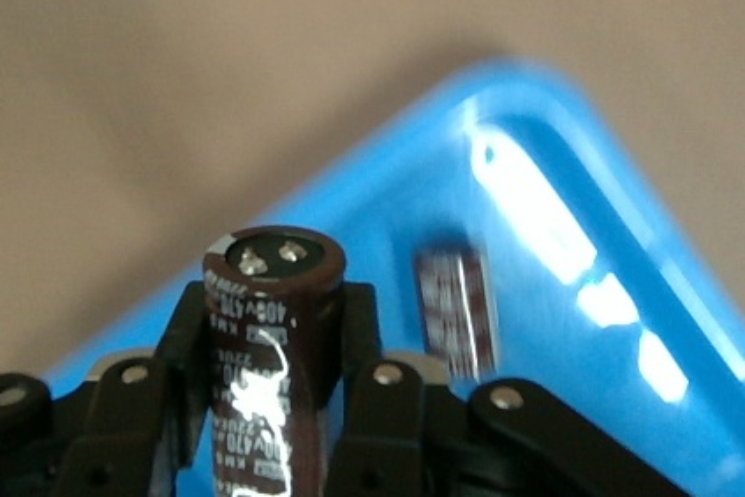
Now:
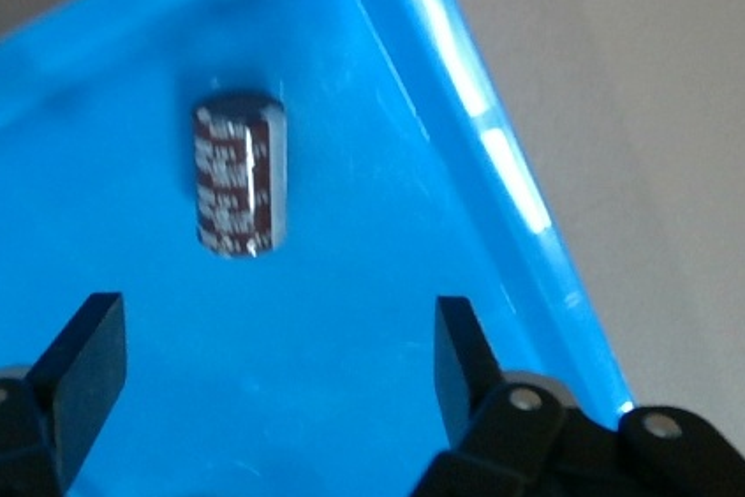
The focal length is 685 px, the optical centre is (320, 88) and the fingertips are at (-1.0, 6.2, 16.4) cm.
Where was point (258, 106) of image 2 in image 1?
[467, 248]
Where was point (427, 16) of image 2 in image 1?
[594, 161]
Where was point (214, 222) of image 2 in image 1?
[445, 350]
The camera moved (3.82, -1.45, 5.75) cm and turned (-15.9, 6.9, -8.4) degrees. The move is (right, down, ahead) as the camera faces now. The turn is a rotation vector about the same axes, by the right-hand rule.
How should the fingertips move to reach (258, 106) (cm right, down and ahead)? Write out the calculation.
Same point in image 1: (467, 248)
Lens distortion: small
Without the rotation = (467, 248) rotated by (15.9, -6.9, 8.4) degrees = (369, 67)
Parallax in x = 369 − 258 = 111 px
Pixels from centre = 369 − 320 = 49 px
Depth = (focal length × move right − pixels from centre × move ahead) ÷ parallax = (685 × 3.82 − 49 × 5.75) ÷ 111 = (2616.7 − 281.75) ÷ 111 = 2334.95 ÷ 111 = 21.0 cm
Right of the camera = (x − centre x) × depth ÷ focal length = (258 − 320) × 21.0 ÷ 685 = -1.9 cm
Down from the camera = (y − centre y) × depth ÷ focal length = (106 − 88) × 21.0 ÷ 685 = 0.6 cm
From the fingertips = (right, down, depth) − fingertips = (-1.9, 0.6, 21.0) − (-1.0, 6.2, 16.4) = (-0.9, -5.6, 4.6) cm
Between the fingers? no
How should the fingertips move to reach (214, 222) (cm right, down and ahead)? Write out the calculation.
Same point in image 1: (445, 350)
Lens distortion: small
Without the rotation = (445, 350) rotated by (15.9, -6.9, 8.4) degrees = (333, 155)
Parallax in x = 333 − 214 = 119 px
Pixels from centre = 333 − 320 = 13 px
Depth = (focal length × move right − pixels from centre × move ahead) ÷ parallax = (685 × 3.82 − 13 × 5.75) ÷ 119 = (2616.7 − 74.75) ÷ 119 = 2541.95 ÷ 119 = 21.4 cm
Right of the camera = (x − centre x) × depth ÷ focal length = (214 − 320) × 21.4 ÷ 685 = -3.3 cm
Down from the camera = (y − centre y) × depth ÷ focal length = (222 − 88) × 21.4 ÷ 685 = 4.2 cm
From the fingertips = (right, down, depth) − fingertips = (-3.3, 4.2, 21.4) − (-1.0, 6.2, 16.4) = (-2.3, -2.0, 5.0) cm
Between the fingers? no
